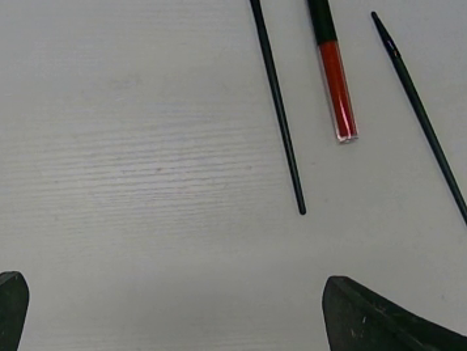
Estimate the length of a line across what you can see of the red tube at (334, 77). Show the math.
True size: about 6.6 cm
Edges: (327, 41), (348, 141)
Apparent size = sqrt((348 - 327)^2 + (141 - 41)^2) = 102 px
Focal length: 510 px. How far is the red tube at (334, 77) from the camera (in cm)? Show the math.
Distance from the camera = focal length * true size / apparent size = 510 * 6.6 / 102 = 33.0 cm
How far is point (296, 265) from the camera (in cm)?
33.7
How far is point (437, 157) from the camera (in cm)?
33.8
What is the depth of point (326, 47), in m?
0.33
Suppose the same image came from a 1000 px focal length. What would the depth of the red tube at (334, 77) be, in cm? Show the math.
Distance from the camera = focal length * true size / apparent size = 1000 * 6.6 / 102 = 64.7 cm
